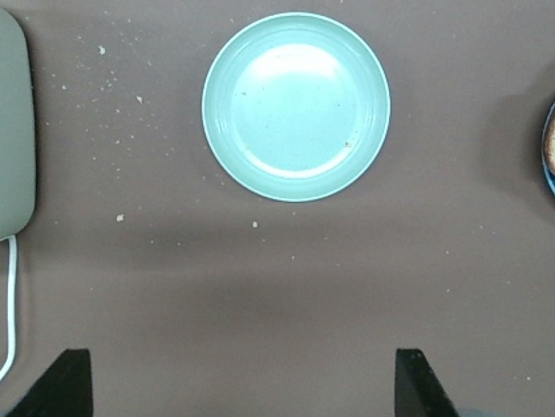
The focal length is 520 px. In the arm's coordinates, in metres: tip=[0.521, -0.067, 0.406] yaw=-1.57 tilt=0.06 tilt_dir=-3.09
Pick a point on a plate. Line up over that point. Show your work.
Plate: pixel (295, 92)
Where the gripper would land: (267, 166)
Gap right in the picture ≈ 0.031 m
Gap up in the picture ≈ 0.080 m
Picture right, in the arm's axes = (cos(yaw), sin(yaw)) = (cos(-1.57), sin(-1.57)) = (0.001, -1.000)
Picture up, in the arm's axes = (-sin(yaw), cos(yaw)) = (1.000, 0.001)
Move = gap right × picture right + gap up × picture up = 0.031 × (0.001, -1.000) + 0.080 × (1.000, 0.001) = (0.080, -0.031) m
Goal = tip + move = (0.521, -0.067) + (0.080, -0.031) = (0.601, -0.098) m
Length of the move = √(0.080² + (-0.031)²) = 0.086 m
Lined up to begin with (within 0.02 m)? 0.086 ≥ 0.02, so no
